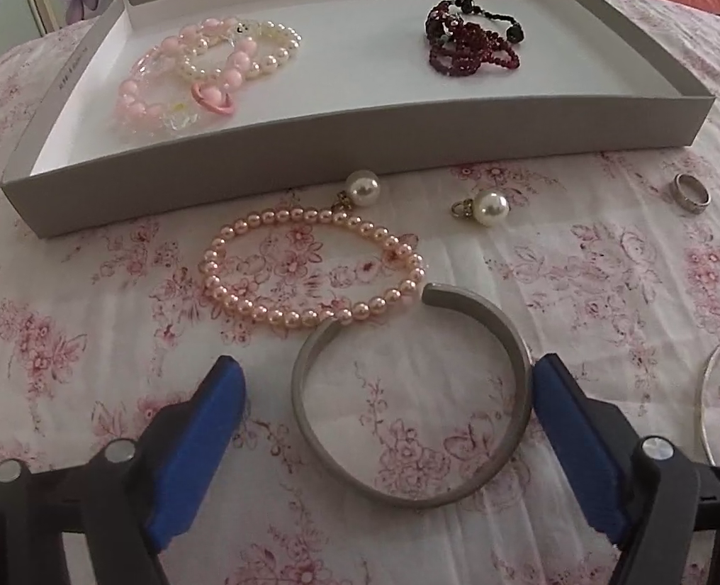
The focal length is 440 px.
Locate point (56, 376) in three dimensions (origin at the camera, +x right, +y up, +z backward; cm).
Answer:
(-10.5, -3.1, -12.2)

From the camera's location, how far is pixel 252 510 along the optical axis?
0.10 meters

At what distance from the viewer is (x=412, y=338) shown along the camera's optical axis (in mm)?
130

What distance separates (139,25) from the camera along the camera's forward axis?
243mm

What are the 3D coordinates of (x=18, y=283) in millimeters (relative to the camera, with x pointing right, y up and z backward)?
(-144, -1, -142)

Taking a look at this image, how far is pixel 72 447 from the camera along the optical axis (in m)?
0.11

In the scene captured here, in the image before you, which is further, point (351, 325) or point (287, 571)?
point (351, 325)

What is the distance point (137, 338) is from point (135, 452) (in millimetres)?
64

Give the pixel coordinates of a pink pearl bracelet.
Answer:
(314, 278)

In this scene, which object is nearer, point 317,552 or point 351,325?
point 317,552

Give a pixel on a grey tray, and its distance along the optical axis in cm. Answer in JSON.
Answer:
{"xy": [363, 143], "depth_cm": 14.4}

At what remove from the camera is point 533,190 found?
15.9 cm

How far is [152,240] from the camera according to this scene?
0.15 metres

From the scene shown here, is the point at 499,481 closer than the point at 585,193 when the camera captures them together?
Yes

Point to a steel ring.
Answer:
(691, 194)

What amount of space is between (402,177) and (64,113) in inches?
6.82

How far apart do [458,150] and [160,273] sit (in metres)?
0.12

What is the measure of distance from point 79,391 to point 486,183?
16.7cm

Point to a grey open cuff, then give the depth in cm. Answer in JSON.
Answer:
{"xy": [413, 398], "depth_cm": 12.0}

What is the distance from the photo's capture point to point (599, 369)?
12.1cm

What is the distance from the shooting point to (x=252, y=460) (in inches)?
4.42
